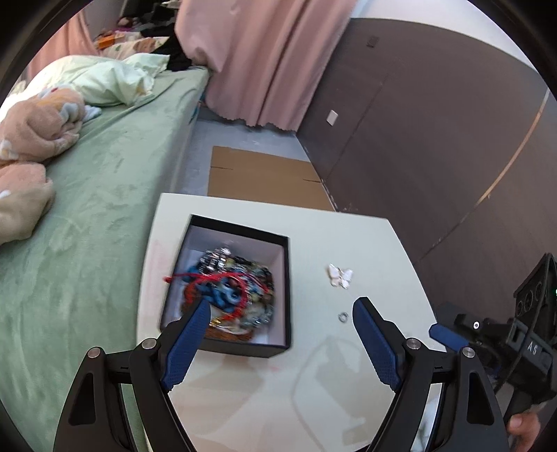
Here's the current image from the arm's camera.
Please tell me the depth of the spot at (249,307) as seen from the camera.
Somewhere near 19.1 cm.

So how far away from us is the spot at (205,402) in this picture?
14.4 cm.

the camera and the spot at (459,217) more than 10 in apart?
Yes.

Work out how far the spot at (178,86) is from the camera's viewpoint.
Around 60.4 cm.

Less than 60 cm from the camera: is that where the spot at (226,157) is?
No.

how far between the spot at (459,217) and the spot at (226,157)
Just about 115.9 cm.

